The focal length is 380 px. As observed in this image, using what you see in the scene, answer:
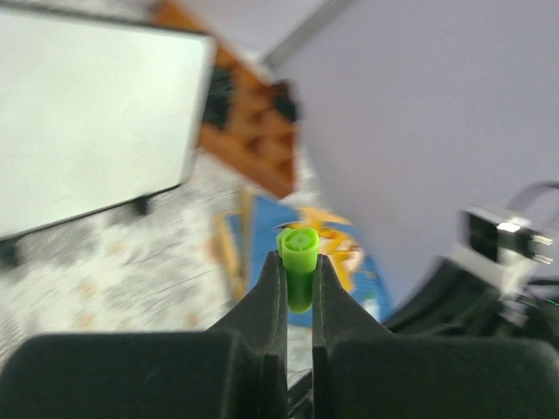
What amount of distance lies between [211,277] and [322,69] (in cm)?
62.0

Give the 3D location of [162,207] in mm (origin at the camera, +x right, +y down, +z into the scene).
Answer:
(-163, -3, 544)

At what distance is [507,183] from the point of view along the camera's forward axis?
715 mm

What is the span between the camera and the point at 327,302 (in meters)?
0.09

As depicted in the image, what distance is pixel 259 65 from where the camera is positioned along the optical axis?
0.96m

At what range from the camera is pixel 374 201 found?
88.8 cm

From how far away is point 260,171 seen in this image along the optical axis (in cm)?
68.9

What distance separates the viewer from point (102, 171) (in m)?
0.42

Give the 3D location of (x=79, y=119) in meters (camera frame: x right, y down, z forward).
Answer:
(-0.187, -0.084, 0.366)

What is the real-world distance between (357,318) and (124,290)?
427 millimetres

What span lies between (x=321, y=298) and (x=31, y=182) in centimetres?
35.9

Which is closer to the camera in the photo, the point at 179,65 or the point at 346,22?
the point at 179,65

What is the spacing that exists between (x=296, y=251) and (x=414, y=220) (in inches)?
30.70

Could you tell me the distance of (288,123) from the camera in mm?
817

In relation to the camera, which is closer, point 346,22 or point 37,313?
point 37,313

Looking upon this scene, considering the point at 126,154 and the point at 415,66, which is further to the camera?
the point at 415,66

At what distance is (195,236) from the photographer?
563mm
